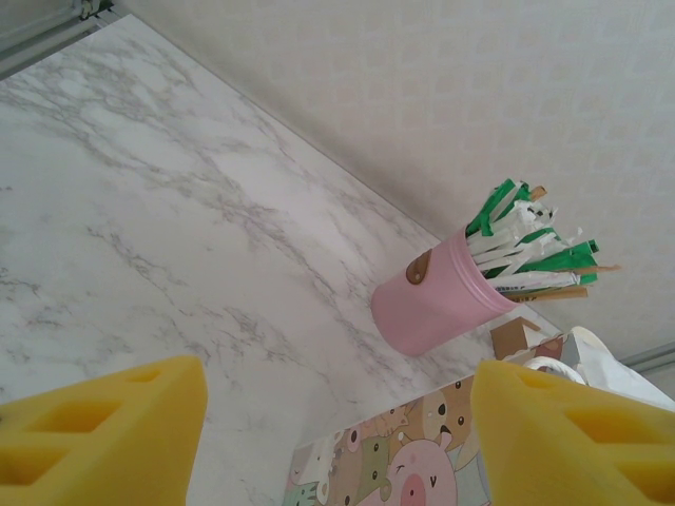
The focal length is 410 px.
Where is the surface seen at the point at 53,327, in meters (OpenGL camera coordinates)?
(-0.212, -0.056, -0.306)

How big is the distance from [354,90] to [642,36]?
35.2 cm

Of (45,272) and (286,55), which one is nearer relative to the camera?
(45,272)

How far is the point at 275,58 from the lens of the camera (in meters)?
0.582

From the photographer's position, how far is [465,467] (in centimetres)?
20.2

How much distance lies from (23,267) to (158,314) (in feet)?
0.348

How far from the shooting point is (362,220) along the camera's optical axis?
2.021 feet

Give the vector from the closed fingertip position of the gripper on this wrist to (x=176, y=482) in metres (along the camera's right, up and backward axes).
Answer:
(-0.033, -0.016, 0.014)

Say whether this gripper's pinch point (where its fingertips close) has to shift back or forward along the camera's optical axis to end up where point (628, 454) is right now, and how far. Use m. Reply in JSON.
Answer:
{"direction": "back", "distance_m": 0.038}

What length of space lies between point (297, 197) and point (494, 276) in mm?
271

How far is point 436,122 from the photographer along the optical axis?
60.3 cm

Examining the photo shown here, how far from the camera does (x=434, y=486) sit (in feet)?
0.698

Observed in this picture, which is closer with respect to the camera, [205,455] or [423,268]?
[205,455]

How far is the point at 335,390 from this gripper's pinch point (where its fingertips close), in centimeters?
35.3

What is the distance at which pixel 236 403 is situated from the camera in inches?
14.15

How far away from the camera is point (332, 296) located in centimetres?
49.7

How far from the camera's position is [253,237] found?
1.545 feet

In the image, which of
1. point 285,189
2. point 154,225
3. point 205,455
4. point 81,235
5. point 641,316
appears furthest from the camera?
point 641,316

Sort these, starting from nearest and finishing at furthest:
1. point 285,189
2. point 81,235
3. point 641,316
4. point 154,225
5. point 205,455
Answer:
point 205,455
point 81,235
point 154,225
point 285,189
point 641,316

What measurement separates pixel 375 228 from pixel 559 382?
553 mm

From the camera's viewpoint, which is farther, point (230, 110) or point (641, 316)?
point (641, 316)

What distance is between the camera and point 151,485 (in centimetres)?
7.0

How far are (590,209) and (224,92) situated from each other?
0.593 meters

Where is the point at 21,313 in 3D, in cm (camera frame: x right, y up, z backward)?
(-23.0, -4.5, -29.8)

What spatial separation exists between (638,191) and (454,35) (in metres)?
0.373

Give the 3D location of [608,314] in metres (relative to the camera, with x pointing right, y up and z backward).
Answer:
(0.549, -0.126, -0.820)

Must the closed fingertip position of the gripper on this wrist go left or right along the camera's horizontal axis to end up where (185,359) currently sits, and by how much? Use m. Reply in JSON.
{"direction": "left", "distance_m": 0.033}
